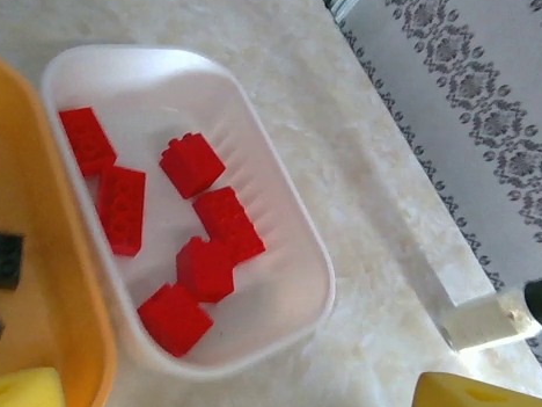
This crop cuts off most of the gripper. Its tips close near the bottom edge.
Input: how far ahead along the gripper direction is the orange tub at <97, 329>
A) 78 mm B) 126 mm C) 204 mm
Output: B)
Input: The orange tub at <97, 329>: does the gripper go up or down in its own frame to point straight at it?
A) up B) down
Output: B)
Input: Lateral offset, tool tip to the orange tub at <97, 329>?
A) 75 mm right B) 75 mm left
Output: B)
